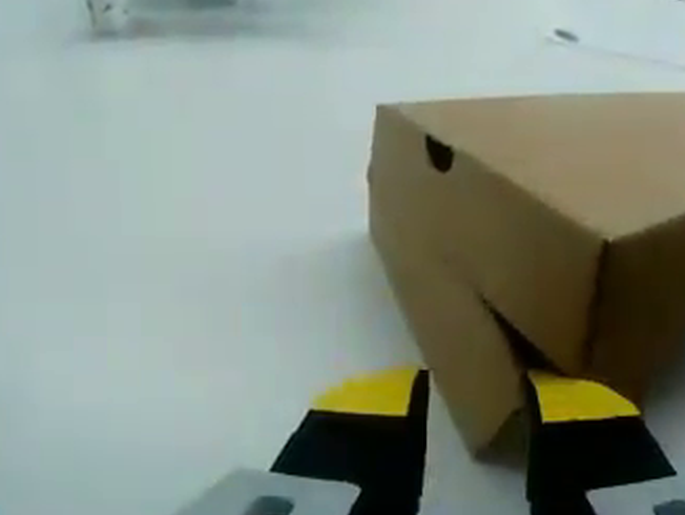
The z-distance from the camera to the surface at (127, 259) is 10 in.
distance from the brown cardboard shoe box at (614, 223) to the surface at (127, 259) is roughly 10 in
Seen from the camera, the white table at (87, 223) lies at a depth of 11 in.
